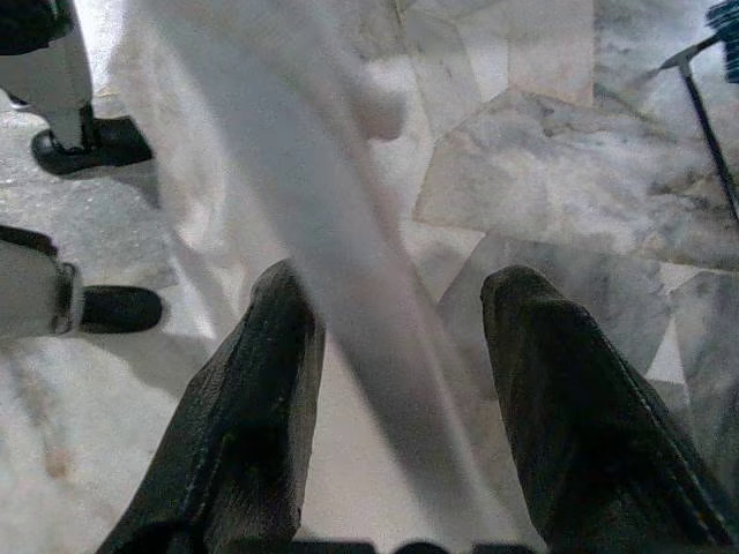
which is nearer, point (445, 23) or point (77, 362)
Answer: point (77, 362)
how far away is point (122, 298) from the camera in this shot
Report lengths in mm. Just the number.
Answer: 643
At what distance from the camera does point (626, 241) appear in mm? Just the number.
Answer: 930
